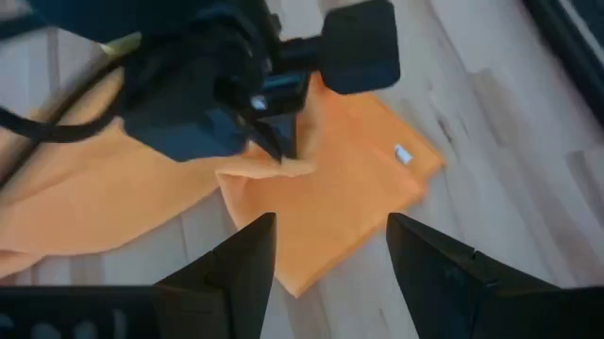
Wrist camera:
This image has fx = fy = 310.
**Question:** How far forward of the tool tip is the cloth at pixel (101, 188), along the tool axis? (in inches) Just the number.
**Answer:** 8

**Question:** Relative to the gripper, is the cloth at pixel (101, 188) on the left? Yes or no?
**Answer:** yes

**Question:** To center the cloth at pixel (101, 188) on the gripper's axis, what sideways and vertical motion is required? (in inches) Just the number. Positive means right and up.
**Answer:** [-9, -3]

